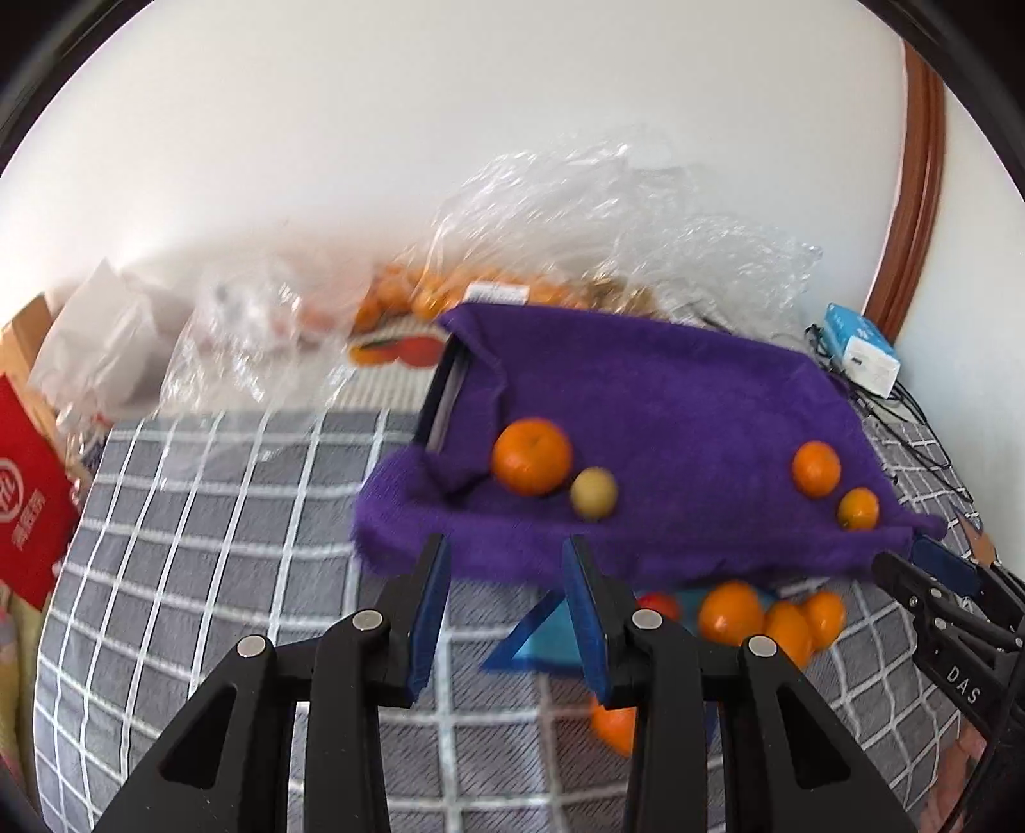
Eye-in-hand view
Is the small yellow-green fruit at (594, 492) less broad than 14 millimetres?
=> No
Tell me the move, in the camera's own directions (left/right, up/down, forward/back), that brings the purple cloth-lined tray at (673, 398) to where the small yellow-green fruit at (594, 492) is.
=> 81 millimetres left, 58 millimetres down, 86 millimetres back
